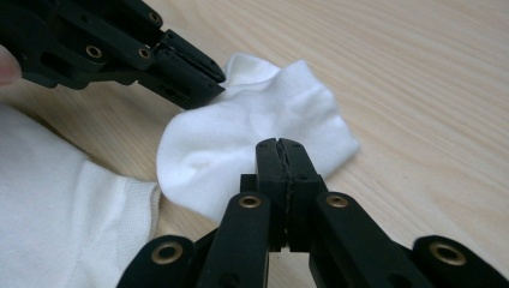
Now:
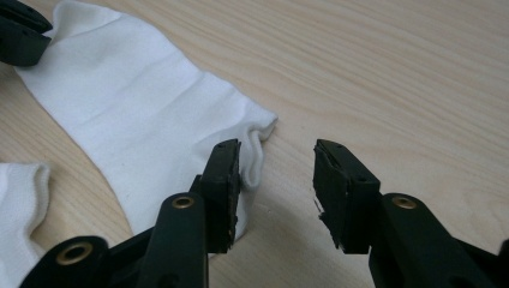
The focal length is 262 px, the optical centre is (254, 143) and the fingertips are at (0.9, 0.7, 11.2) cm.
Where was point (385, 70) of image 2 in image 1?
[499, 122]
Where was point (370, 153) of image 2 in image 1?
[482, 216]
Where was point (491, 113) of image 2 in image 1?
out of view
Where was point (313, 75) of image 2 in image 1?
[417, 120]
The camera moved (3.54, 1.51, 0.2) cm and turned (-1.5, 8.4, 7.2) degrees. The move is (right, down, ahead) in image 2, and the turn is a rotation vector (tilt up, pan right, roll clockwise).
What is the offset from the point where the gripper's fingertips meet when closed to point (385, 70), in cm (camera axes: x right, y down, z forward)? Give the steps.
Match in image 1: (499, 122)
Lens distortion: small
With the camera's turn undone = (499, 122) rotated by (1.5, -8.4, -7.2) degrees = (432, 93)
Parallax in x = 432 - 385 = 47 px
Pixels from centre = 432 - 254 = 178 px
Depth = (focal length · move right - pixels from centre · move ahead) / parallax = (262 · 3.54 - 178 · 0.2) / 47 = (927.48 - 35.6) / 47 = 891.88 / 47 = 19.0 cm
Right of the camera = (x - centre x) · depth / focal length = (385 - 254) · 19.0 / 262 = 9.5 cm
Down from the camera = (y - centre y) · depth / focal length = (70 - 143) · 19.0 / 262 = -5.3 cm
Offset = (right, down, depth) - fingertips = (9.5, -5.3, 19.0) - (0.9, 0.7, 11.2) = (8.6, -6.0, 7.8) cm
Would closing now pinch that exact spot? no
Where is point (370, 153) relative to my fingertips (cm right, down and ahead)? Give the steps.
Match in image 1: (482, 216)
Lens distortion: small
With the camera's turn undone = (482, 216) rotated by (1.5, -8.4, -7.2) degrees = (427, 178)
Parallax in x = 427 - 370 = 57 px
Pixels from centre = 427 - 254 = 173 px
Depth = (focal length · move right - pixels from centre · move ahead) / parallax = (262 · 3.54 - 173 · 0.2) / 57 = (927.48 - 34.6) / 57 = 892.88 / 57 = 15.7 cm
Right of the camera = (x - centre x) · depth / focal length = (370 - 254) · 15.7 / 262 = 7.0 cm
Down from the camera = (y - centre y) · depth / focal length = (153 - 143) · 15.7 / 262 = 0.6 cm
Offset = (right, down, depth) - fingertips = (7.0, 0.6, 15.7) - (0.9, 0.7, 11.2) = (6.1, -0.1, 4.5) cm
Would closing now pinch that exact spot? no
